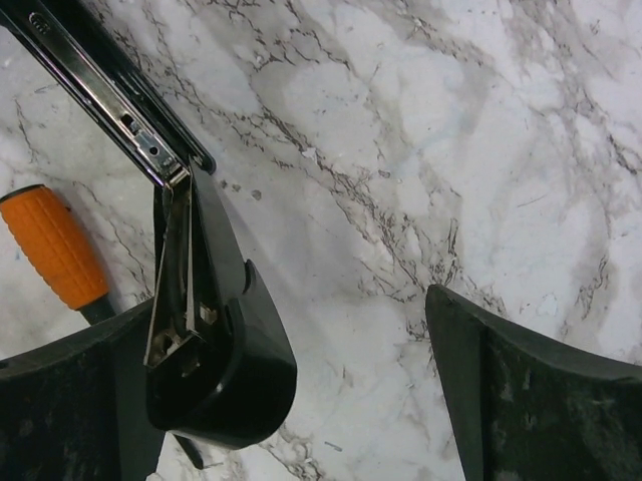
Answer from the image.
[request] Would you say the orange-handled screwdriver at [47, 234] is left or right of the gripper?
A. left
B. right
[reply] A. left
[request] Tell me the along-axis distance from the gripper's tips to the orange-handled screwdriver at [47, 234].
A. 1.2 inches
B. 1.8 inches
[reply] B. 1.8 inches
